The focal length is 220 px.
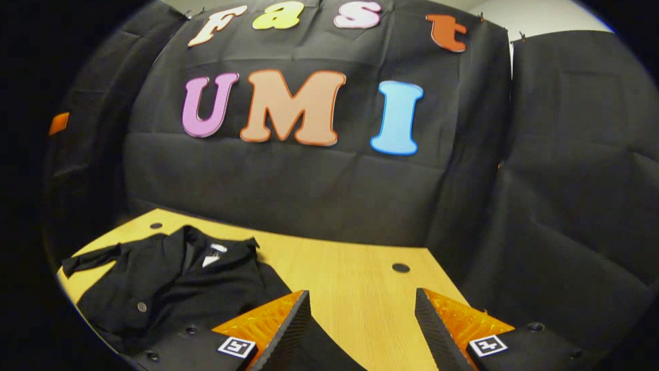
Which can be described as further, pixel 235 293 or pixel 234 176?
pixel 234 176

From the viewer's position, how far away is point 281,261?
0.518 meters

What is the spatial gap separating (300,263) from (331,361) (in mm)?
308

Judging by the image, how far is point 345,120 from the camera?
2.375 feet

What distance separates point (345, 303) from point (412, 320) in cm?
13.8

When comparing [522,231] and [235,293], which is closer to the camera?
[235,293]

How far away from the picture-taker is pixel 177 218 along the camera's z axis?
71.8 cm

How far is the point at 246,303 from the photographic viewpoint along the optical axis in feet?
1.094

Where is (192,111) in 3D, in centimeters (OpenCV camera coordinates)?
(-57.9, -36.7, 75.4)

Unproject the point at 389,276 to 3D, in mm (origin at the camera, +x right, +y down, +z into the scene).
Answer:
(142, 246, 483)

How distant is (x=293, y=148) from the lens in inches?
29.36

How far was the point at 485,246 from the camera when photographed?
2.338 feet

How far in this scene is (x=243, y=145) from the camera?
75.6 centimetres

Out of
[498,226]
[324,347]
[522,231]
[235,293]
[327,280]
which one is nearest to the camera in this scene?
[324,347]

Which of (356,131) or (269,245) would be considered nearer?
(269,245)

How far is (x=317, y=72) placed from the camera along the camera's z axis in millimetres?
709

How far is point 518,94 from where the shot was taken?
62.1cm

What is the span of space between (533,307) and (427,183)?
66.7 cm

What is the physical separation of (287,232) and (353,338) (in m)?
0.543

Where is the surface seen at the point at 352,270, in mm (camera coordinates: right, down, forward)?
(52, 231, 500)

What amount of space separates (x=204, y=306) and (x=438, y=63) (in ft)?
3.547

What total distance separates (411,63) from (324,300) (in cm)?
89.7

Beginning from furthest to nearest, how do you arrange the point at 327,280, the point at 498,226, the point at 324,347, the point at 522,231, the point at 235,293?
1. the point at 498,226
2. the point at 522,231
3. the point at 327,280
4. the point at 235,293
5. the point at 324,347
